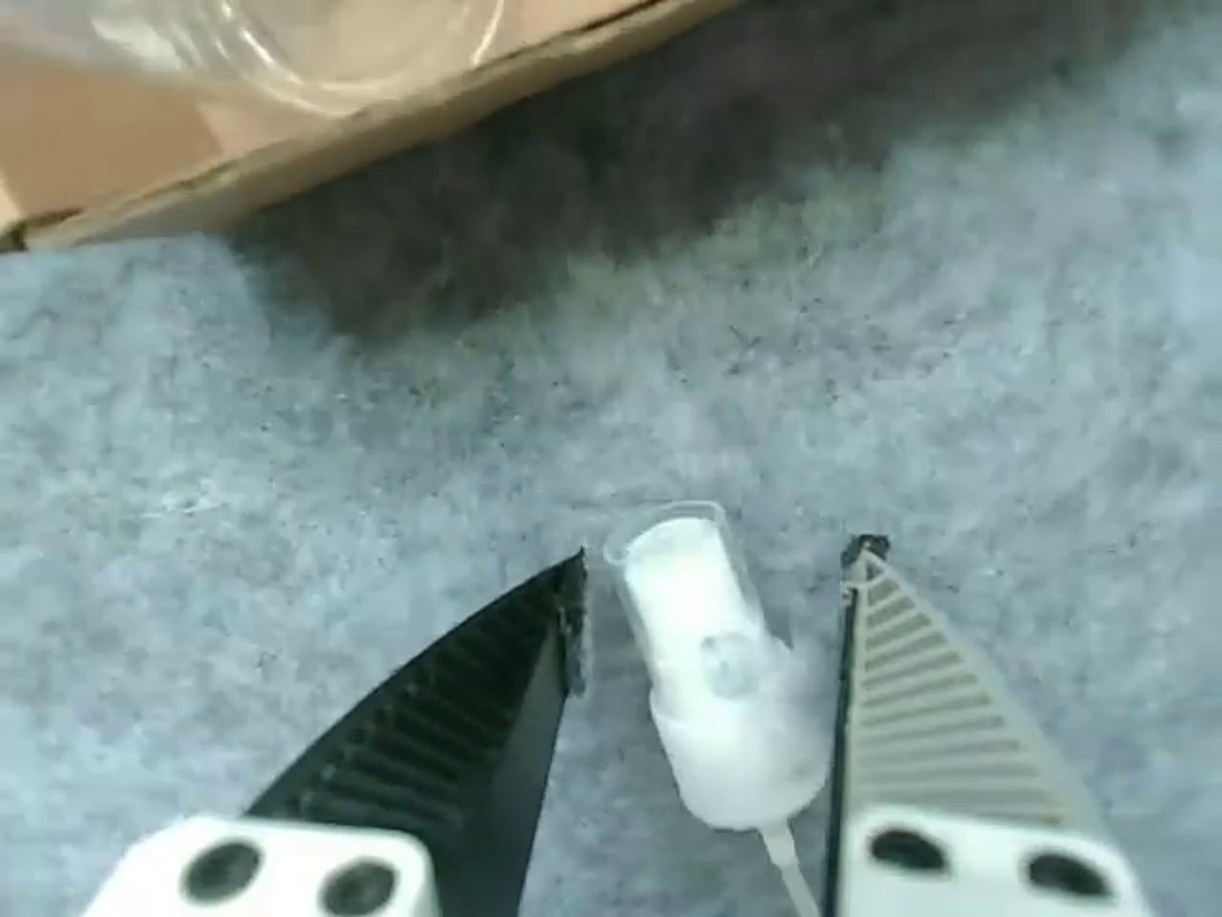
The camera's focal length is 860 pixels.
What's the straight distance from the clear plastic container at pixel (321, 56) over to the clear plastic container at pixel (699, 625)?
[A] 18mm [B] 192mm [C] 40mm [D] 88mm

D

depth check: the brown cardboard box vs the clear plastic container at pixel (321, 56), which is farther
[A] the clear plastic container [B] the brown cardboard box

A

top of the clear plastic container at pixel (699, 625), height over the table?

15mm.

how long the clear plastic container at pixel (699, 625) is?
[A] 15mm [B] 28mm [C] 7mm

B

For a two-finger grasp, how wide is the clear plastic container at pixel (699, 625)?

18mm.

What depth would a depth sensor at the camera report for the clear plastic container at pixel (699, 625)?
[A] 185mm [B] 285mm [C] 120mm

C

